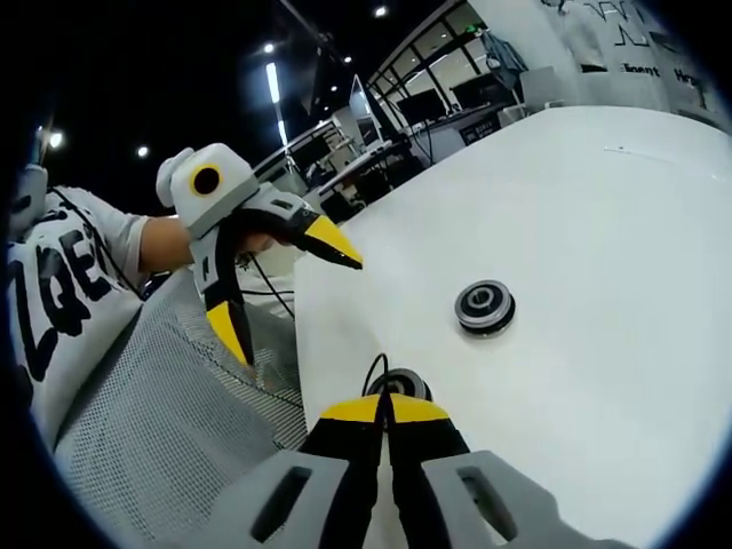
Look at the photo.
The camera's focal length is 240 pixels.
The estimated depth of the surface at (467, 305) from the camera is 163 mm.
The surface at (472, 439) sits 106 mm from the camera.
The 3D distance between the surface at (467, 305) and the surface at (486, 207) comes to 189 mm.
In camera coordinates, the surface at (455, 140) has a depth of 1736 mm.
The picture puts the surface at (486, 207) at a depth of 289 mm.
